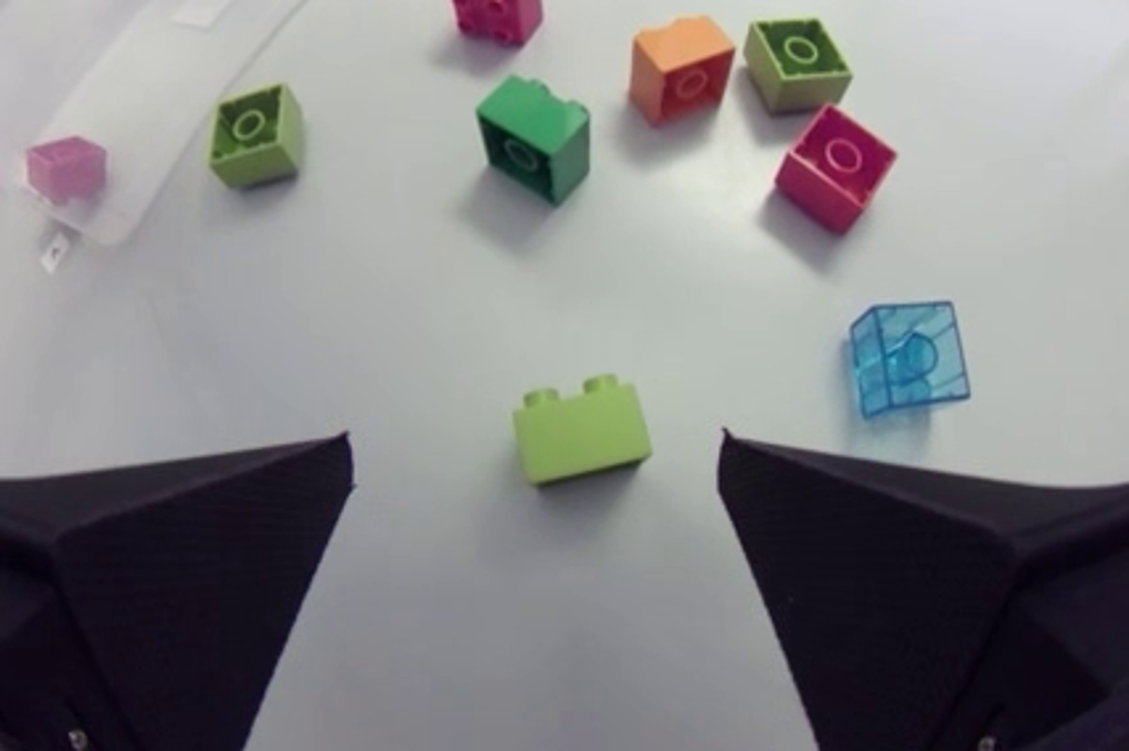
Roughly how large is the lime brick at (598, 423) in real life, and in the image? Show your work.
Actual size ≈ 3.2 cm
Edge pixels: (517, 443), (643, 413)
Size in the image = √((643 − 517)² + (443 − 413)²) = 130 px
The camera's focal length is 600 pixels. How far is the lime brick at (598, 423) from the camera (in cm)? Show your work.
Distance from the camera = focal length × actual size ÷ size in the image = 600 × 3.2 ÷ 130 = 14.8 cm
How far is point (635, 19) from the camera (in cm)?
23.4
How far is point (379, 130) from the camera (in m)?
0.222
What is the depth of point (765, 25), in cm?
20.2
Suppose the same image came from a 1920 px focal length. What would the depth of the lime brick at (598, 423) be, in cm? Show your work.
Distance from the camera = focal length × actual size ÷ size in the image = 1920 × 3.2 ÷ 130 = 47.3 cm
